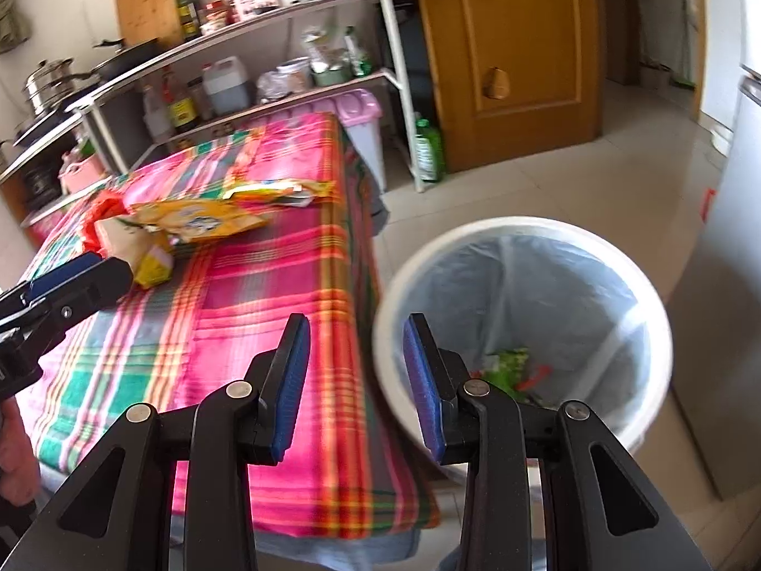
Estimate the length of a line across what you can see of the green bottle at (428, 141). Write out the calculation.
Physical span ≈ 22.7 cm
Edge pixels: (426, 118), (433, 182)
Apparent span = √((433 - 426)² + (182 - 118)²) = 64 px
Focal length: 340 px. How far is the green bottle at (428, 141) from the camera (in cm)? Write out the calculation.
Depth = focal length · physical span / apparent span = 340 · 22.7 / 64 = 120.6 cm
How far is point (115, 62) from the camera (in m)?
0.830
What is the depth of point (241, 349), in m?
0.207
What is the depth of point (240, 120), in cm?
124.5
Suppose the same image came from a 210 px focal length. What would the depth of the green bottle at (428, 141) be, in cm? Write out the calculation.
Depth = focal length · physical span / apparent span = 210 · 22.7 / 64 = 74.5 cm
